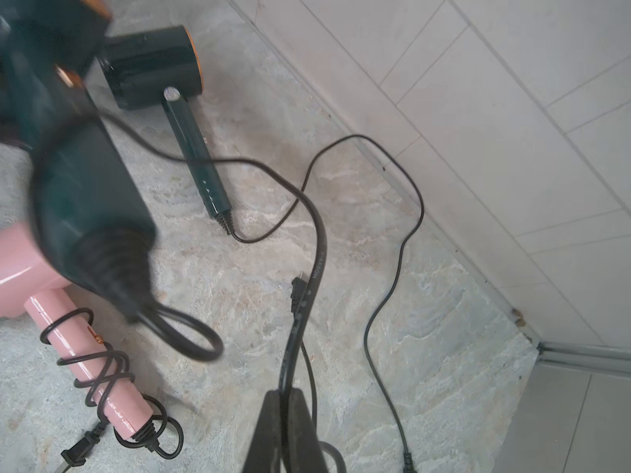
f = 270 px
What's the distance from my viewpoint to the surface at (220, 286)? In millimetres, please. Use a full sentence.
Relative to the camera, the surface at (220, 286) sits at a depth of 346 mm.
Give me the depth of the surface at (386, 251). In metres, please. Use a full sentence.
Seen from the camera, the surface at (386, 251) lies at a depth of 0.465 m.
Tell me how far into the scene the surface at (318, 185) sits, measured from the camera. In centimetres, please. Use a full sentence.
The camera is separated from the surface at (318, 185) by 44.4 cm.
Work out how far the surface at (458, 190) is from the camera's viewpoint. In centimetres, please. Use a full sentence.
The surface at (458, 190) lies at roughly 47.1 cm from the camera.
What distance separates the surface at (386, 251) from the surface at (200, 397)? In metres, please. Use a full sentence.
In the real scene, the surface at (386, 251) and the surface at (200, 397) are separated by 0.345 m, point to point.
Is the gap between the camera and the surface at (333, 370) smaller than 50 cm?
yes
